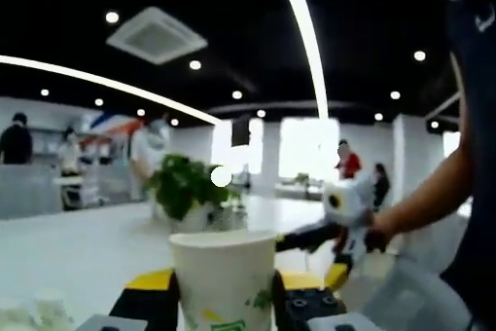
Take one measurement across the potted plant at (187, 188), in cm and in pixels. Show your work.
Actual size ≈ 33.0 cm
Edge pixels: (165, 157), (211, 221)
Apparent size = √((211 − 165)² + (221 − 157)²) = 79 px
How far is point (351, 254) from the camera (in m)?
0.26
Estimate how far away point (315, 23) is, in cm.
178.6
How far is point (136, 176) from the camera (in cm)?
142.2
